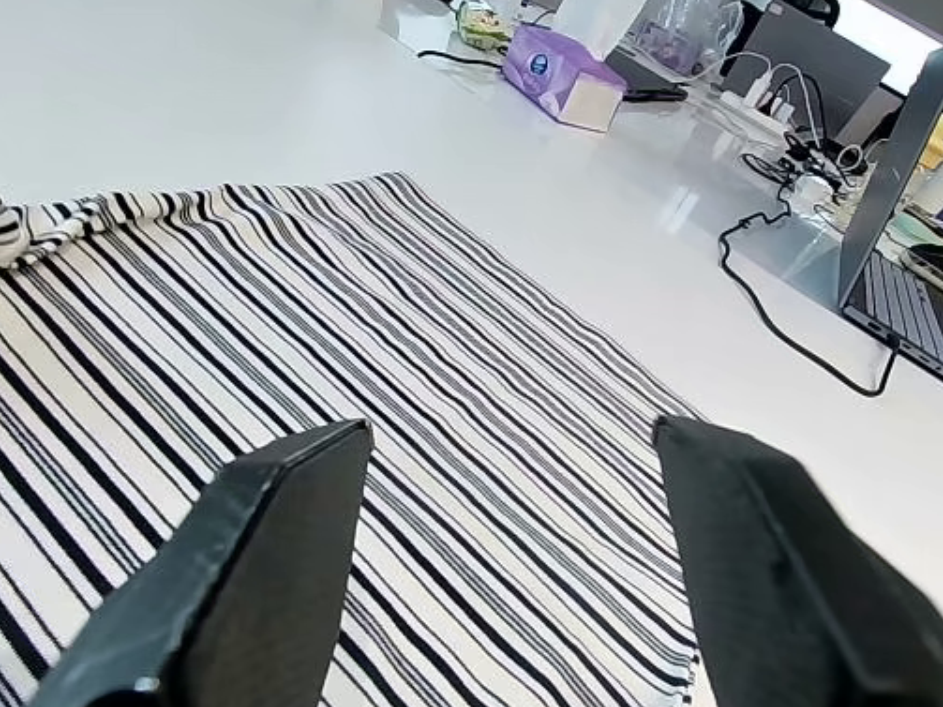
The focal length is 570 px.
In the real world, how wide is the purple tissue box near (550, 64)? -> 8.1 centimetres
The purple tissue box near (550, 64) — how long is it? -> 14.6 centimetres
